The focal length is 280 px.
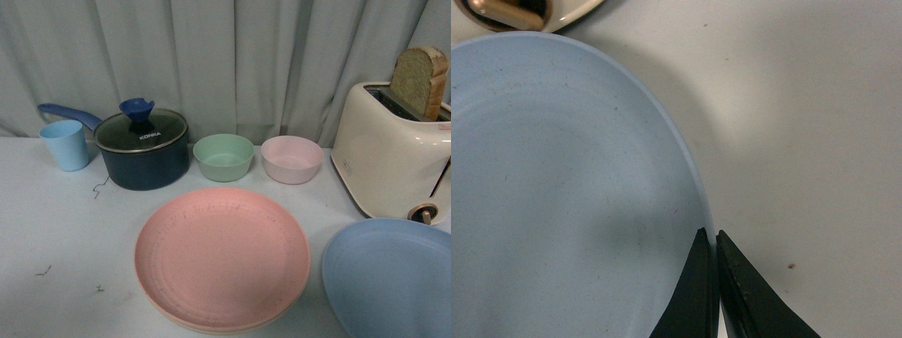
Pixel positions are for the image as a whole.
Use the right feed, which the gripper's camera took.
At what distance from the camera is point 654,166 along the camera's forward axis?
0.12 meters

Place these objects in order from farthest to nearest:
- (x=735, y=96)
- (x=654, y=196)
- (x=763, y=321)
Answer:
1. (x=735, y=96)
2. (x=654, y=196)
3. (x=763, y=321)

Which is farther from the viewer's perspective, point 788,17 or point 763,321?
point 788,17

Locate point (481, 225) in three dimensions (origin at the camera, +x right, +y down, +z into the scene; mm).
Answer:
(-102, 28, 145)

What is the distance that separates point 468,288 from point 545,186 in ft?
0.21

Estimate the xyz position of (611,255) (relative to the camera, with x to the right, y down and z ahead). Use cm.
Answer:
(-2.9, 3.7, 12.7)

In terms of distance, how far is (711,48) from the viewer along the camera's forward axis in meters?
0.16

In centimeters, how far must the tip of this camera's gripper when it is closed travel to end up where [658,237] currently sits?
2.7

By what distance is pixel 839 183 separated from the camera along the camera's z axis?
0.13 metres

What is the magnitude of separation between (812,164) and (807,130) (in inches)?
0.69

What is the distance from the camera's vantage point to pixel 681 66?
0.519 ft

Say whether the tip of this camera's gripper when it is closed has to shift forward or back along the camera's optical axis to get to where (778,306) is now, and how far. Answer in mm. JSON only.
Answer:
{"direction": "back", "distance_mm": 35}

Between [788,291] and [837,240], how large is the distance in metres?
0.03

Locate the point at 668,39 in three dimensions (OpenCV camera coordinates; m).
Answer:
(-0.005, -0.078, 0.163)

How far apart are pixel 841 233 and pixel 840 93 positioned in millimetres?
69

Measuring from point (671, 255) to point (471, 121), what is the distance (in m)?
0.14

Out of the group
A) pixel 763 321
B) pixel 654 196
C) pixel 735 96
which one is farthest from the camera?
pixel 735 96

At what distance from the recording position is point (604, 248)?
128 millimetres

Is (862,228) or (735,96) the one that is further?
(735,96)

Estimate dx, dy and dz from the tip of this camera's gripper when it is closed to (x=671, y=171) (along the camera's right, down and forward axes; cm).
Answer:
(-1.0, -2.3, 1.8)

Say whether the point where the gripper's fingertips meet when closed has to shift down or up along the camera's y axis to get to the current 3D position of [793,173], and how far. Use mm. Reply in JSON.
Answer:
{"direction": "up", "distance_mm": 22}

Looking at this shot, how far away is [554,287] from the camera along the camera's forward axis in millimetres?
130

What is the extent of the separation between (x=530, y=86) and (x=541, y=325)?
0.12 metres

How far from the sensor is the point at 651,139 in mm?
122

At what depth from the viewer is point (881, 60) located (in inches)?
5.45

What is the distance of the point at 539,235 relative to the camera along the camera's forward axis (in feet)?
0.45
